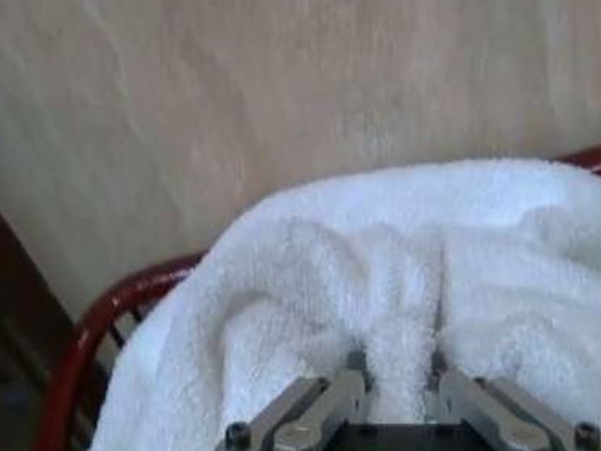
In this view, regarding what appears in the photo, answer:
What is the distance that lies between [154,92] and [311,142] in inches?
3.31

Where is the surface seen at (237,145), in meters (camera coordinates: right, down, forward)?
(-0.033, -0.034, 0.292)

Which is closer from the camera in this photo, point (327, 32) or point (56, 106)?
point (327, 32)

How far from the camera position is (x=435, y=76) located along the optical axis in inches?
10.14

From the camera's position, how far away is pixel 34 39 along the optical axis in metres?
0.274

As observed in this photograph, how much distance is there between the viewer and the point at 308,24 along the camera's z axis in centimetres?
25.2

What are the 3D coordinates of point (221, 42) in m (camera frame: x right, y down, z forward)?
(-0.038, -0.069, 0.262)

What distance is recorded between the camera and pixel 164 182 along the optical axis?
12.22 inches

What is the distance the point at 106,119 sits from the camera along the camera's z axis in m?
0.293

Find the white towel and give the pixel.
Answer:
(491, 284)

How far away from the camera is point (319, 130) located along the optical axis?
11.07 inches

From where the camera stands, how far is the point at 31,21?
10.60 inches

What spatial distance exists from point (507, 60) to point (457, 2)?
0.036 m

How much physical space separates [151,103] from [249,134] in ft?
0.171

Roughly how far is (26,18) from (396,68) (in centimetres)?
18.3

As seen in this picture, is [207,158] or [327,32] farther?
[207,158]

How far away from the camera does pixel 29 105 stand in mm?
295
